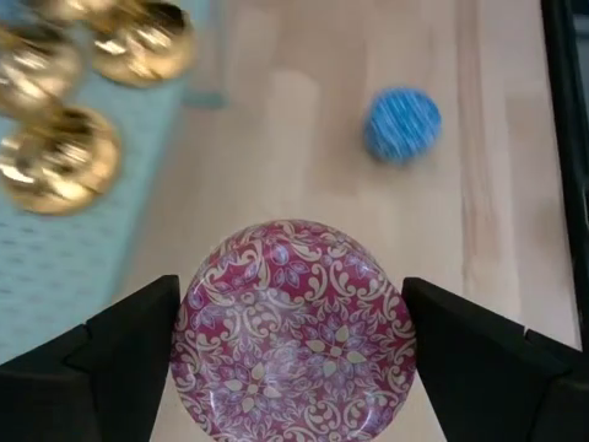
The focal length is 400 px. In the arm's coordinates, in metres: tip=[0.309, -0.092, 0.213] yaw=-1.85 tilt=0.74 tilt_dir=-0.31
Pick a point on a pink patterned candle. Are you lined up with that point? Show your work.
Pink patterned candle: pixel (288, 330)
Spot straight below the gripper: (289, 294)
Gap right in the image ≈ -0.001 m
Gap up in the image ≈ -0.012 m
Image right, in the arm's axes = (cos(yaw), sin(yaw)) = (cos(-1.85), sin(-1.85)) = (-0.276, -0.961)
Image up, in the arm's axes = (-sin(yaw), cos(yaw)) = (0.961, -0.276)
Move = gap right × image right + gap up × image up = -0.001 × (-0.276, -0.961) + (-0.012) × (0.961, -0.276) = (-0.011, 0.004) m
Goal = tip + move = (0.309, -0.092) + (-0.011, 0.004) = (0.298, -0.088) m
Length of the move = √((-0.011)² + 0.004²) = 0.012 m
Lined up (within 0.02 m)? 0.012 < 0.02, so yes
